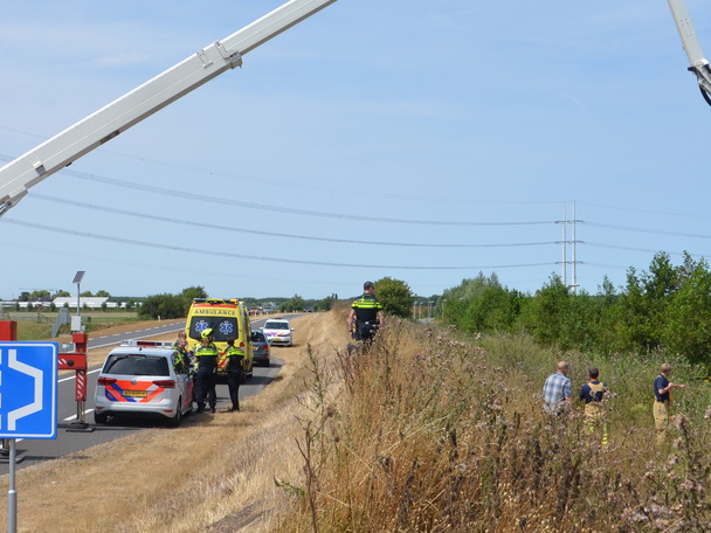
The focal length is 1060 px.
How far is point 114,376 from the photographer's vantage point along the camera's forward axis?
2128 cm

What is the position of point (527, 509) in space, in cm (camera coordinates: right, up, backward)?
(87, -122, -550)

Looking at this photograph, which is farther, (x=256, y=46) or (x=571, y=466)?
(x=256, y=46)

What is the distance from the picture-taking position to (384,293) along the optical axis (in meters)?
78.7

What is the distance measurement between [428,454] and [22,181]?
13356mm

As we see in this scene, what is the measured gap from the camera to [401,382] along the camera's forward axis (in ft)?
27.8

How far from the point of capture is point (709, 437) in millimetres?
9058

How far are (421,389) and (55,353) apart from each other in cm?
273

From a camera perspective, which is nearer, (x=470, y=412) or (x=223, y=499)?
(x=470, y=412)

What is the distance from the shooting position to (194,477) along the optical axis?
1374 centimetres

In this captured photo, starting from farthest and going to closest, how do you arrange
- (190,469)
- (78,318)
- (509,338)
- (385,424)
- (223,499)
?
(509,338)
(78,318)
(190,469)
(223,499)
(385,424)

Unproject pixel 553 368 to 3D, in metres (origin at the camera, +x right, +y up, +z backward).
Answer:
(4.87, -2.51, -26.64)

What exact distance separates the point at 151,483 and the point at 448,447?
27.0 feet

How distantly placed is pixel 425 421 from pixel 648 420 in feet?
33.6

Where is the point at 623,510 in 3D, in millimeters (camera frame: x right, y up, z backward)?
(1350, -1226, -5512)

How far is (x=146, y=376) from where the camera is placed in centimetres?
2125

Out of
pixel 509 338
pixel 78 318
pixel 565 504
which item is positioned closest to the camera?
pixel 565 504

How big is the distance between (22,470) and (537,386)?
28.3 ft

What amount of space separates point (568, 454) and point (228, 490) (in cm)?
545

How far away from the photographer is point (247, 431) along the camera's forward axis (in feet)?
62.9

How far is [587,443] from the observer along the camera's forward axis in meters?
6.78

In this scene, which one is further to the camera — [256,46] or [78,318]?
[78,318]

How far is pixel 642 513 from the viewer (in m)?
5.22
